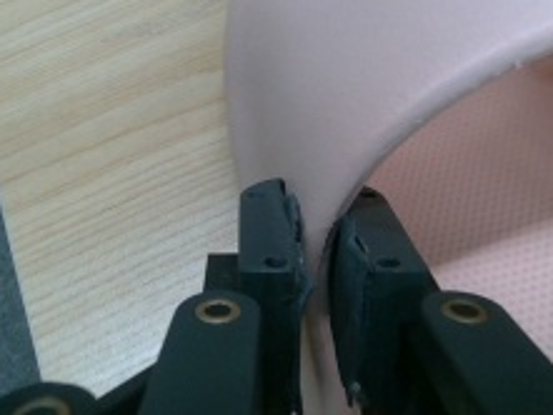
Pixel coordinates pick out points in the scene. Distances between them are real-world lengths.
distance point (291, 141) to point (91, 56): 4.6 inches
distance between point (76, 111) and point (188, 81): 1.6 inches
camera-to-point (76, 243) distance: 6.4 inches
viewer distance to point (291, 141): 4.0 inches
depth order point (76, 111) vs point (354, 93) - farther: Point (76, 111)
point (108, 66) distance to camera: 7.3 inches
